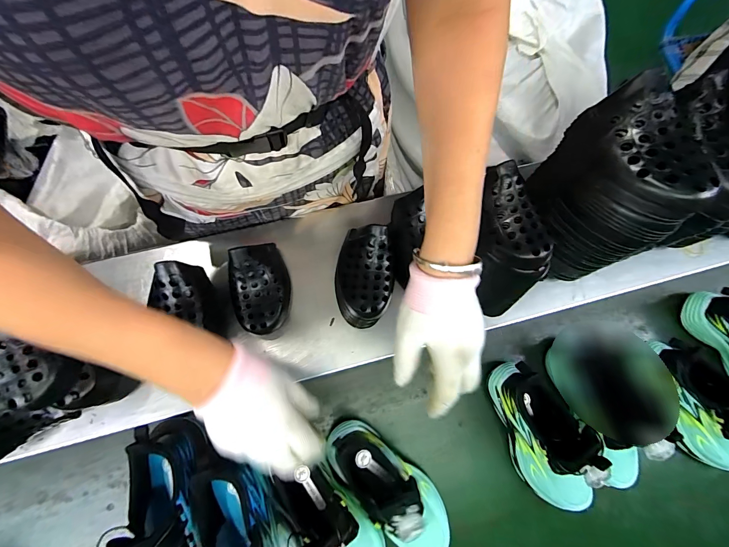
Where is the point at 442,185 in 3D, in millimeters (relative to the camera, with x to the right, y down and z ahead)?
(62, -70, 265)

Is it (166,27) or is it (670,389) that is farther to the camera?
(670,389)

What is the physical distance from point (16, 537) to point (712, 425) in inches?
35.30

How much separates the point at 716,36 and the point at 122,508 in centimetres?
148.3

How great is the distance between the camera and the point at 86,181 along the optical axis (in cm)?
64.0

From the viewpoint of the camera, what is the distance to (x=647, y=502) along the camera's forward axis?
466 millimetres

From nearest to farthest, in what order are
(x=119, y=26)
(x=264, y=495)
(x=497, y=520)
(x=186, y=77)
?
(x=119, y=26)
(x=186, y=77)
(x=264, y=495)
(x=497, y=520)

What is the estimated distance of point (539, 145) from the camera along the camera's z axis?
55.9cm

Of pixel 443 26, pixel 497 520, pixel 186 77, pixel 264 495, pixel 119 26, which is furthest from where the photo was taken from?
pixel 497 520

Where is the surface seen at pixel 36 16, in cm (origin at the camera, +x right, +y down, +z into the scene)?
(-12.3, -9.7, 12.5)

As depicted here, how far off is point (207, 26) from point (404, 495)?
1.354 ft

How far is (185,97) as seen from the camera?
0.20 m

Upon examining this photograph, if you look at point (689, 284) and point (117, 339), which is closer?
point (117, 339)

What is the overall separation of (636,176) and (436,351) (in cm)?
27.8

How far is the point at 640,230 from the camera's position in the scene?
354 millimetres

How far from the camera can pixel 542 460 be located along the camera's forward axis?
42.3 cm

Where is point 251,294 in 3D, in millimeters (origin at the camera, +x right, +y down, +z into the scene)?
(-147, 28, 433)

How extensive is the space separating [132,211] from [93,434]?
42.8cm

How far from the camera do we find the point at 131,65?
0.513ft

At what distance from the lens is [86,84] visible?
156 millimetres

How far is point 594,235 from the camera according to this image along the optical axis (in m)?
0.40

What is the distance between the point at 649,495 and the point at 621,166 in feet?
1.51

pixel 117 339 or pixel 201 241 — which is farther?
pixel 201 241
